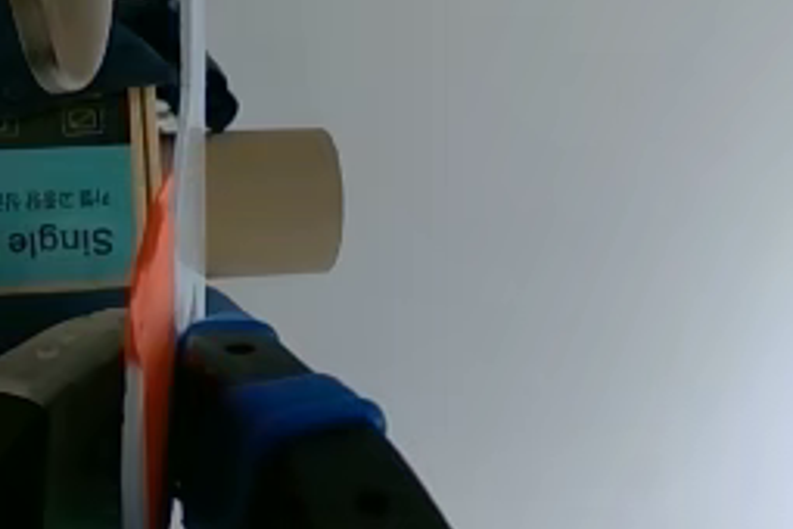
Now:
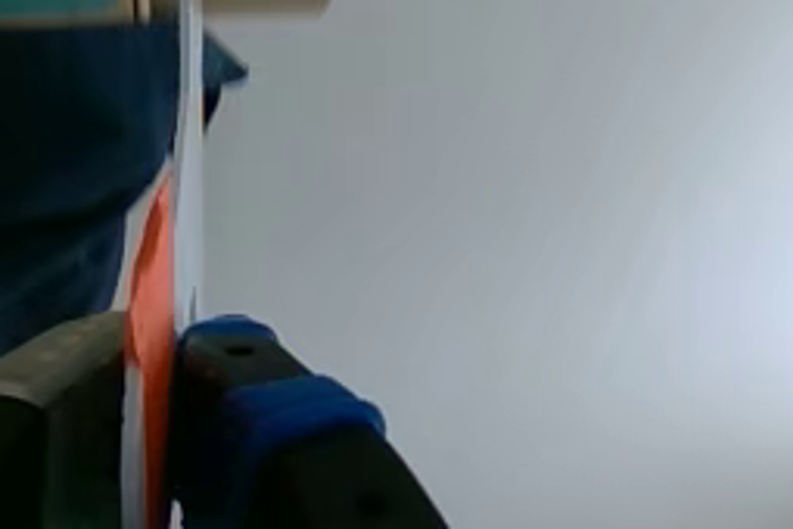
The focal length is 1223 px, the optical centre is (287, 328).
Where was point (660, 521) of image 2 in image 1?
out of view
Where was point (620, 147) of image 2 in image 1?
[625, 382]
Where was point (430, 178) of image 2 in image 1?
[441, 416]
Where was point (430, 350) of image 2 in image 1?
out of view
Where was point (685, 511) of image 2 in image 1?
out of view
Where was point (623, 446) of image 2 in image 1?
out of view
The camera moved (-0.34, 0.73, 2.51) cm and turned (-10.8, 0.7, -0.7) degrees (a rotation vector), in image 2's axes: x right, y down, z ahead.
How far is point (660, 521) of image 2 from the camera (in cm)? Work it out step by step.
Match in image 1: out of view, so can't triangulate
Depth by eye ≈ 243.4 cm
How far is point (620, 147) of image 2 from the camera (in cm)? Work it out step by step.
Match in image 1: (625, 382)
Lens distortion: small
Without the rotation = (625, 382) rotated by (10.8, -0.7, 0.7) degrees = (613, 154)
Disparity in x = 613 - 620 = -7 px, too small to triangulate
Depth by eye ≈ 146.3 cm
